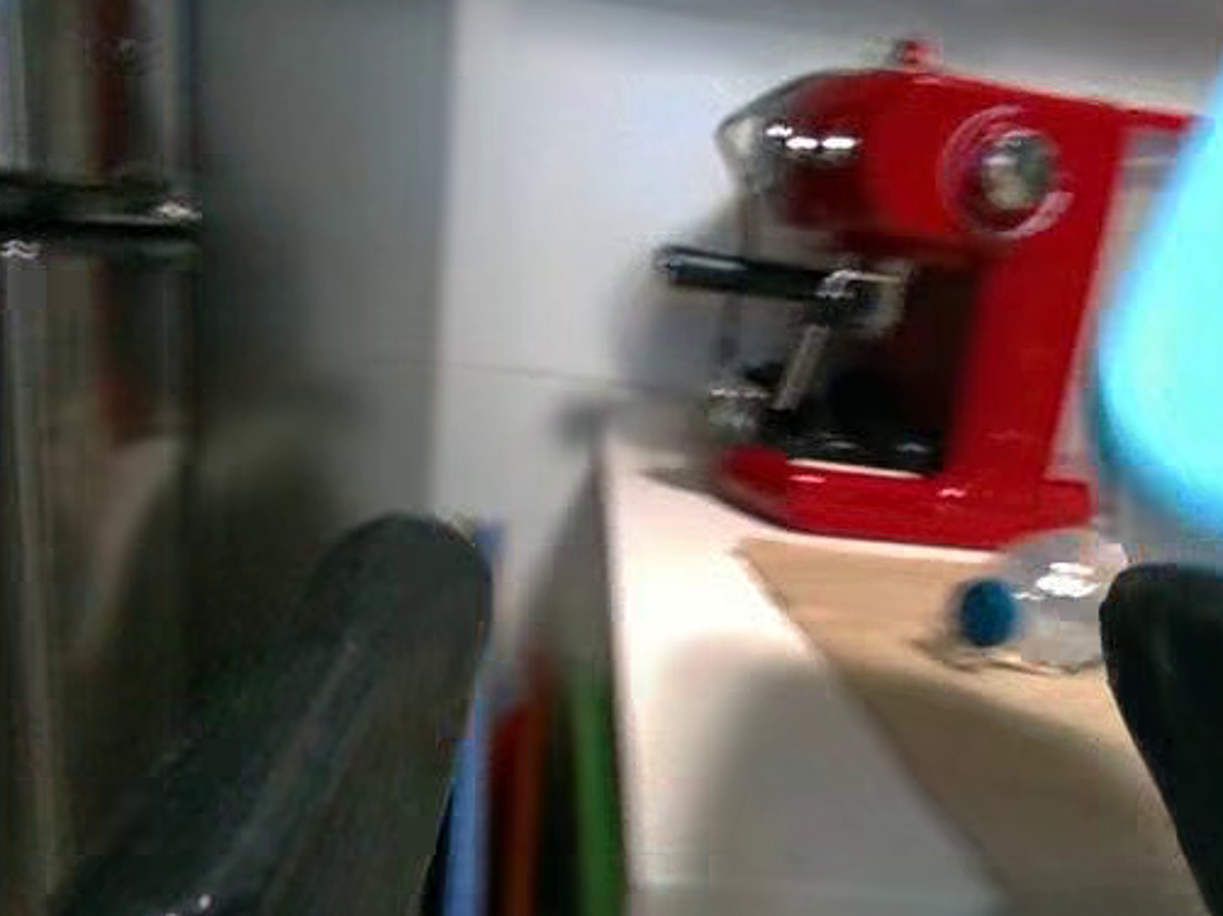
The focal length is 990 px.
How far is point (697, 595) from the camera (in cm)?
46.9
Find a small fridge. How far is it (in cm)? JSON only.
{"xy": [62, 198], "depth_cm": 19.4}
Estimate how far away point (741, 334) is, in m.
0.799
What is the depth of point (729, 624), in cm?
43.7
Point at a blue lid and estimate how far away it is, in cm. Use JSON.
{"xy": [987, 607], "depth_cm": 40.3}
